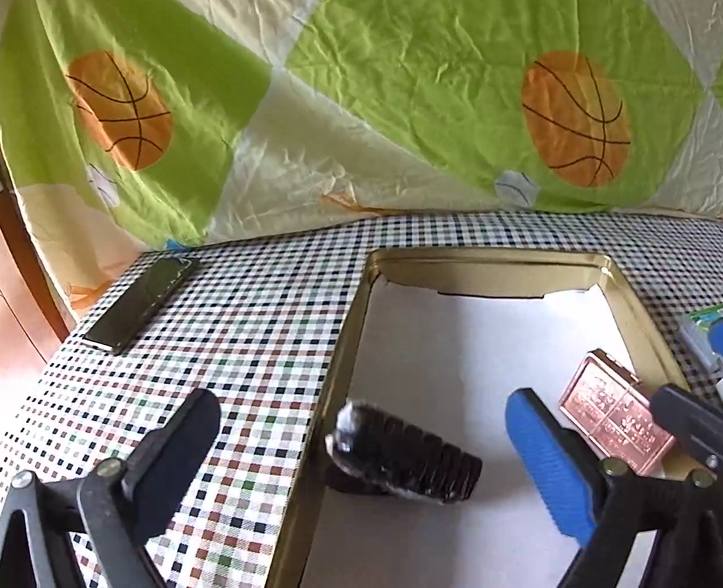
Question: Which of these two is further from the camera: the tin tray at <638, 310>, the checked tablecloth at <255, 313>? Answer in a sentence.
Answer: Comparing the tin tray at <638, 310> with the checked tablecloth at <255, 313>, the object at greater depth is the checked tablecloth.

Question: Tell me how far it is between the tin tray at <638, 310> and the checked tablecloth at <255, 313>. Measure in cm. Answer in a sentence.
Answer: From the tin tray at <638, 310> to the checked tablecloth at <255, 313> it is 30 cm.

Question: the depth at point <204, 260>? Measure in cm. Answer in a sentence.
Answer: From the look of it, point <204, 260> is 40 cm from the camera.

Question: Camera distance of point <157, 249>? Measure in cm. Answer in a sentence.
Answer: The estimated depth of point <157, 249> from the camera is 42 cm.

Question: How far does the camera sit from point <646, 317>? Measure in cm. Answer in a sentence.
Answer: From where the picture was taken, point <646, 317> is about 17 cm away.

Question: camera to point <399, 169> longer than camera to point <329, 563>? Return a boolean.
Answer: true

Question: Distance of point <416, 67> from the lens? Measure in cm. Tell me briefly.
Answer: Point <416, 67> lies at roughly 29 cm from the camera.

